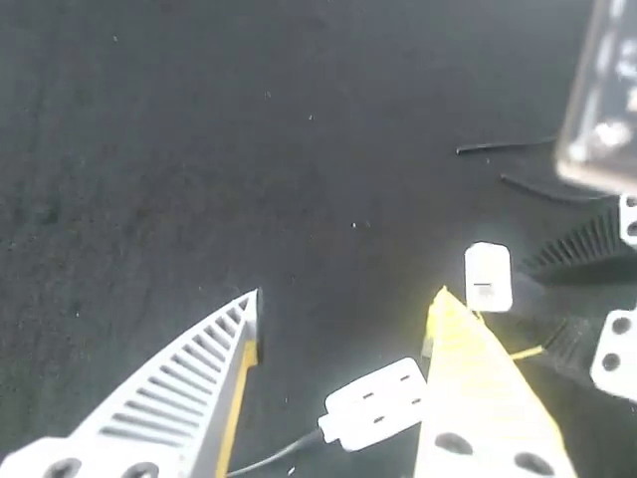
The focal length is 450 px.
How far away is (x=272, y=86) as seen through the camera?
32.7cm

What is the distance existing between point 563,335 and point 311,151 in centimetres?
19.5

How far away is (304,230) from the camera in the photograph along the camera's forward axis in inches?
10.86

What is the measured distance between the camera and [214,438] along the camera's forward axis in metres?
0.08

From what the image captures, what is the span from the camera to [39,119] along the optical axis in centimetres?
28.2

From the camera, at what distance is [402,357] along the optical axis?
249 millimetres

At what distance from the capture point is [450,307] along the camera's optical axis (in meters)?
0.11

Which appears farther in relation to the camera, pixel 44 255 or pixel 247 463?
pixel 44 255

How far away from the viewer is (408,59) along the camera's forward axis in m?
0.36

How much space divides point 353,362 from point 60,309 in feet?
0.51

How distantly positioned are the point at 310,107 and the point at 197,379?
0.26 m

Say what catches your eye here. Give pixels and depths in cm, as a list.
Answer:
- socket block [376, 403]: 22.7 cm
- held plug [487, 276]: 16.4 cm

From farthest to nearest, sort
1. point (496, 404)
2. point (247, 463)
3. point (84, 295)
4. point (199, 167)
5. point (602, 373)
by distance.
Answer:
point (199, 167)
point (84, 295)
point (247, 463)
point (602, 373)
point (496, 404)

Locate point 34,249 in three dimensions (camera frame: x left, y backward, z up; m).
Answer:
(0.145, -0.243, -0.009)

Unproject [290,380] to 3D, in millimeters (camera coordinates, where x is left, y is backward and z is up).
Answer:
(8, -233, -77)

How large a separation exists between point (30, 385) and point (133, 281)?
66mm

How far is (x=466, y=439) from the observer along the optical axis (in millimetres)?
75

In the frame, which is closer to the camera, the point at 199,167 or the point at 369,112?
the point at 199,167
